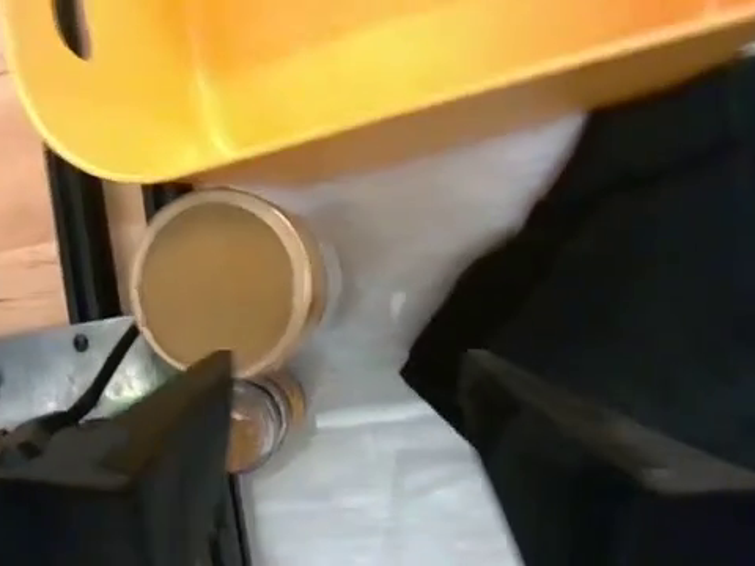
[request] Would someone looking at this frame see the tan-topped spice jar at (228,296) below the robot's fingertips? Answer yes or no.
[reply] no
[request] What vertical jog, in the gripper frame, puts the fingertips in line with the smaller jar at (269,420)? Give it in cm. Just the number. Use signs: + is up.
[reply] -7.2
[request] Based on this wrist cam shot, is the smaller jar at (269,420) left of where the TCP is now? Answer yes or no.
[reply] yes
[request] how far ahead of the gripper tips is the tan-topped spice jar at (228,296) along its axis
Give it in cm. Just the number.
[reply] 4.8
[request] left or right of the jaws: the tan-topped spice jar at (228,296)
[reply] left
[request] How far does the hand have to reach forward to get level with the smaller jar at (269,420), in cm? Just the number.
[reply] 8.8
